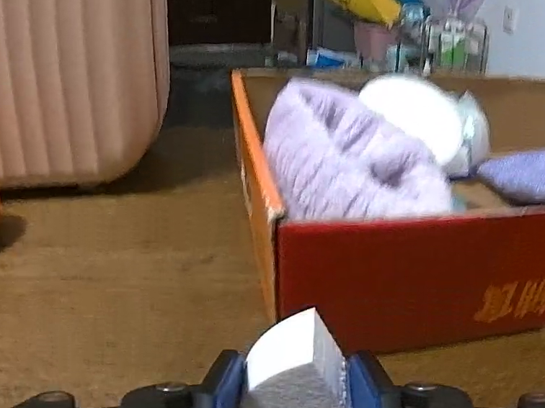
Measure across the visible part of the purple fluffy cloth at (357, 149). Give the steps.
Actual size ≈ 7.1 cm
Edge pixels: (264, 149), (429, 149)
Size in the image = 429 - 264 = 165 px
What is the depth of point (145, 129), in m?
0.357
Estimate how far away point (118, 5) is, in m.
0.295
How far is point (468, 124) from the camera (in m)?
0.368
